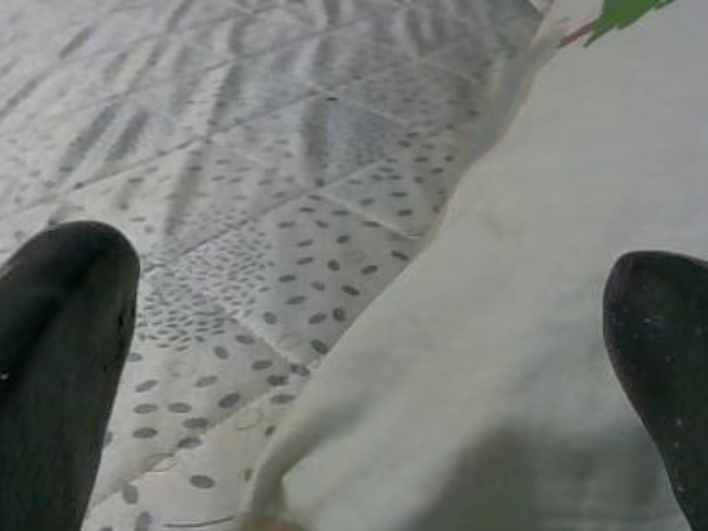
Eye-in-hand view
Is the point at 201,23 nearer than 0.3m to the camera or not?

no

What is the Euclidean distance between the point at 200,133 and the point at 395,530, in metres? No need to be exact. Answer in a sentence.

The point at 200,133 and the point at 395,530 are 0.34m apart.

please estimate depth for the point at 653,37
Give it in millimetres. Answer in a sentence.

The point at 653,37 is at a depth of 237mm.

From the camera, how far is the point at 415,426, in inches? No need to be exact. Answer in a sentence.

Measured from the camera, the point at 415,426 is 8in away.

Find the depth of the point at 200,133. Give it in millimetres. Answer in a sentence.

The point at 200,133 appears at a camera distance of 480mm.

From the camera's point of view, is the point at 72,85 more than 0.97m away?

no

